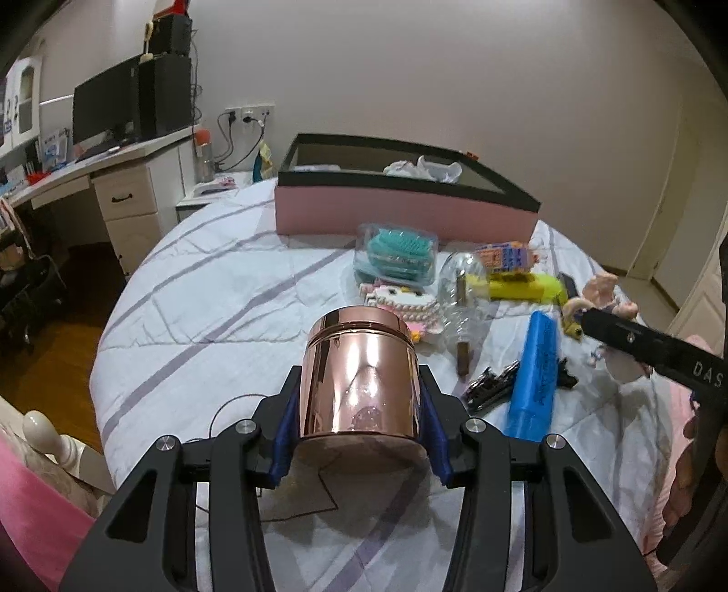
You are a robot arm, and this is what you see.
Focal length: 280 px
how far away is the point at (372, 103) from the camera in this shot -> Around 108.4 centimetres.
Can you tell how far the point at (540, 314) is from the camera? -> 14.9 centimetres or so.
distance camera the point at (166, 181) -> Close to 82.0 centimetres.
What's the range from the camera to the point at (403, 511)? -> That's 8.6 centimetres.
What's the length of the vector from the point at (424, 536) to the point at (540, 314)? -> Roughly 14.0 centimetres.
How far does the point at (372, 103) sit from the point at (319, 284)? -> roughly 127.9 centimetres
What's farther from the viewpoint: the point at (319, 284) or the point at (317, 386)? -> The point at (319, 284) is further away.
